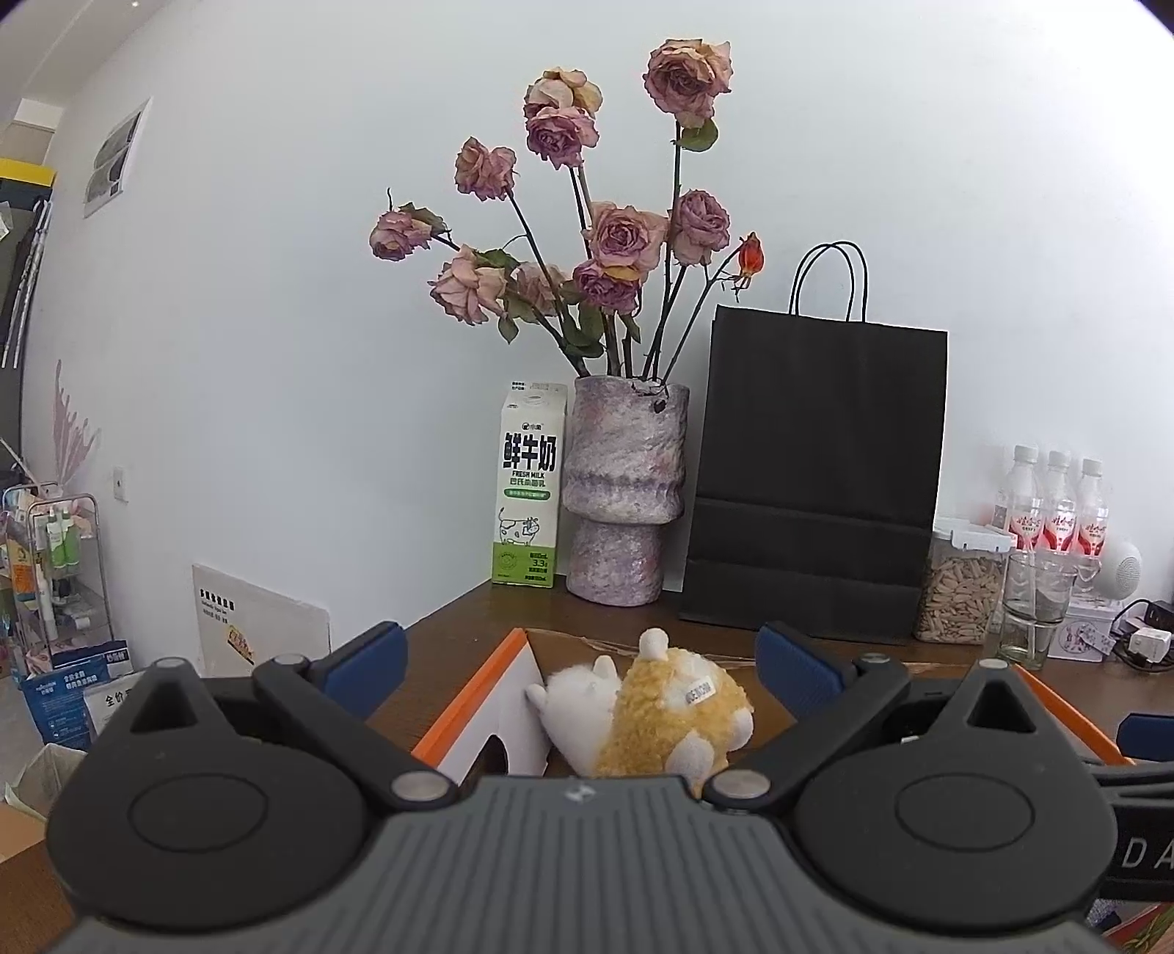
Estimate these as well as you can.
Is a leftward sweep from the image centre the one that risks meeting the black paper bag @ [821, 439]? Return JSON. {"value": "no"}
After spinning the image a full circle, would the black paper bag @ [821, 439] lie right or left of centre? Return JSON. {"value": "right"}
